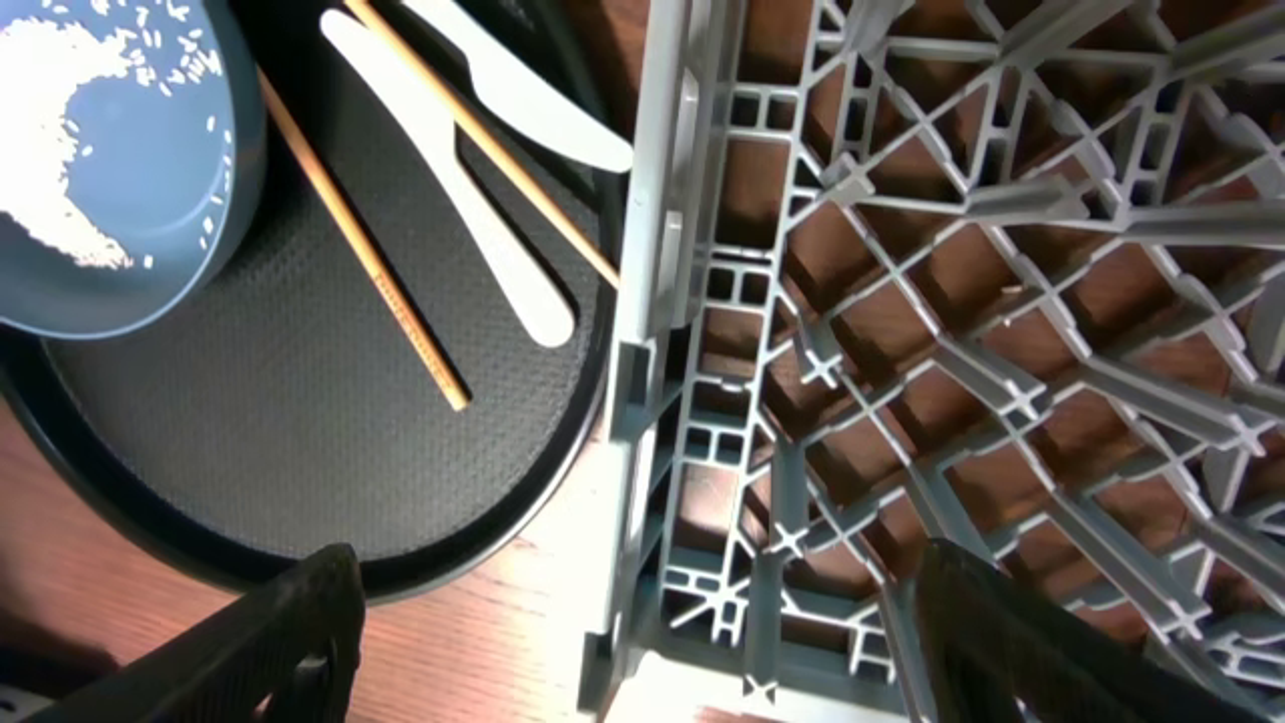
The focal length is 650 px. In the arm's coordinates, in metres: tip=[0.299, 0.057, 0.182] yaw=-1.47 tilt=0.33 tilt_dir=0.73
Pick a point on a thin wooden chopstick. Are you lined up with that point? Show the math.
Thin wooden chopstick: pixel (416, 334)
Going straight down, the gripper lands at: (726, 372)
Error right in the picture ≈ -0.143 m
Error up in the picture ≈ 0.011 m
Picture right, in the arm's axes = (cos(yaw), sin(yaw)) = (cos(-1.47), sin(-1.47)) = (0.101, -0.995)
Picture up, in the arm's axes = (-sin(yaw), cos(yaw)) = (0.995, 0.101)
Move = error right × picture right + error up × picture up = -0.143 × (0.101, -0.995) + 0.011 × (0.995, 0.101) = (-0.003, 0.143) m
New position = tip + move = (0.299, 0.057) + (-0.003, 0.143) = (0.296, 0.200) m
Length of the move = √((-0.003)² + 0.143²) = 0.143 m
Lined up (within 0.02 m)? 0.143 ≥ 0.02, so no
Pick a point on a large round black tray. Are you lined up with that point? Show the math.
Large round black tray: pixel (251, 430)
Going straight down, the gripper lands at: (726, 372)
Error right in the picture ≈ -0.245 m
Error up in the picture ≈ -0.044 m
Picture right, in the arm's axes = (cos(yaw), sin(yaw)) = (cos(-1.47), sin(-1.47)) = (0.101, -0.995)
Picture up, in the arm's axes = (-sin(yaw), cos(yaw)) = (0.995, 0.101)
Move = error right × picture right + error up × picture up = -0.245 × (0.101, -0.995) + (-0.044) × (0.995, 0.101) = (-0.069, 0.239) m
New position = tip + move = (0.299, 0.057) + (-0.069, 0.239) = (0.230, 0.296) m
Length of the move = √((-0.069)² + 0.239²) = 0.249 m
Lined up (within 0.02 m)? 0.249 ≥ 0.02, so no
